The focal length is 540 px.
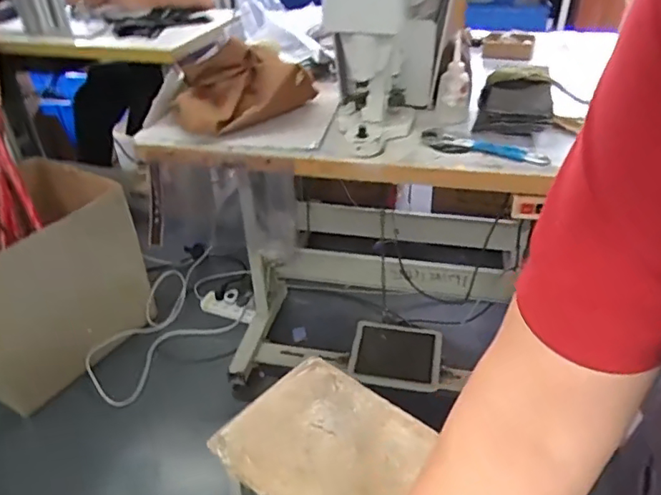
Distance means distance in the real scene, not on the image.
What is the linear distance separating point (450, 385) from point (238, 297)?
715 mm

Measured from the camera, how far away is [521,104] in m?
1.053

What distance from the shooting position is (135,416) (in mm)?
1484

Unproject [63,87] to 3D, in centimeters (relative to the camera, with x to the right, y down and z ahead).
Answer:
(-105.9, -63.4, 214.1)

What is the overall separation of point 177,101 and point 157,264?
90.0 cm

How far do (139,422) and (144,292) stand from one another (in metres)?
0.385

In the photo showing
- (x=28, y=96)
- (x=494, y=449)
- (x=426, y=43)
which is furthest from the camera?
(x=28, y=96)

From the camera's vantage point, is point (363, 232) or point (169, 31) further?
point (363, 232)

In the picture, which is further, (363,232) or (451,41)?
(363,232)

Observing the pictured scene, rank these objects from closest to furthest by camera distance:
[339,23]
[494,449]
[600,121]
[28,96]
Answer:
[600,121] < [494,449] < [339,23] < [28,96]

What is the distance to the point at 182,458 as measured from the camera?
4.823ft

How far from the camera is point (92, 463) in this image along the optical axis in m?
1.391

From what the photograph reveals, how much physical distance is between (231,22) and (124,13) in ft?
1.071

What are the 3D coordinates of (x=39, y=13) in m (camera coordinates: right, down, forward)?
(-0.771, -0.621, 1.432)

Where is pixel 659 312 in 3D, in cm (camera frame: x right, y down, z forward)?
(14.6, 2.9, 24.0)

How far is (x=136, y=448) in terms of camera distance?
1.444m

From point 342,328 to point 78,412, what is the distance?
0.769 m

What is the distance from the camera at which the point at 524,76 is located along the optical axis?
1111 millimetres

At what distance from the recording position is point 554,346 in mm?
266

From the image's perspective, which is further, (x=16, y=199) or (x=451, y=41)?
(x=16, y=199)

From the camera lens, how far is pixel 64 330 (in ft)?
4.788

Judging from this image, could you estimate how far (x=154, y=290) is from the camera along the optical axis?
5.529 ft

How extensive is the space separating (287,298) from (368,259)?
1.076 ft
